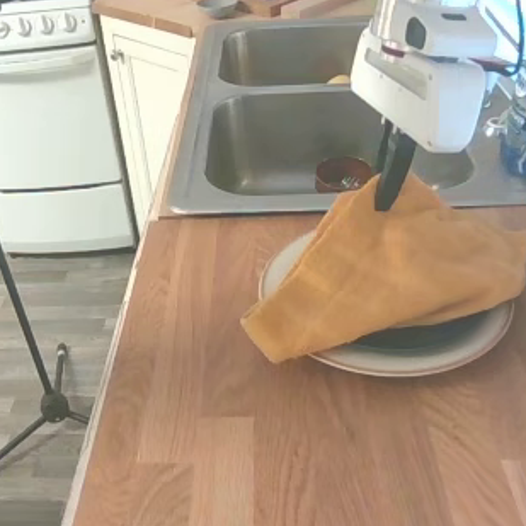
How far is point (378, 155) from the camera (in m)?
0.679
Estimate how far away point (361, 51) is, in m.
0.703
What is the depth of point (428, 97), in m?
0.566
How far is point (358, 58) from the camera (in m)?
0.711
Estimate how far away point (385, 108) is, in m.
0.647
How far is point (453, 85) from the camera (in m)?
0.542
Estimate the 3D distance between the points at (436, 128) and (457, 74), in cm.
4.7
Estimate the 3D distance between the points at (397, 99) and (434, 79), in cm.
7.9
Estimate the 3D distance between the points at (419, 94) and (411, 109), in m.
0.019
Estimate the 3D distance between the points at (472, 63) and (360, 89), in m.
0.169
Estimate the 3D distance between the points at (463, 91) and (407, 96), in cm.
6.4
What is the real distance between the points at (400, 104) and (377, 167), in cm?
8.7
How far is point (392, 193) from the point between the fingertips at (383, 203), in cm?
1.9
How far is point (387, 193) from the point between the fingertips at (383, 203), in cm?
2.0
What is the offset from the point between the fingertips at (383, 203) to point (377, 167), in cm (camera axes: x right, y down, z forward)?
-1.0, -3.7, -1.1
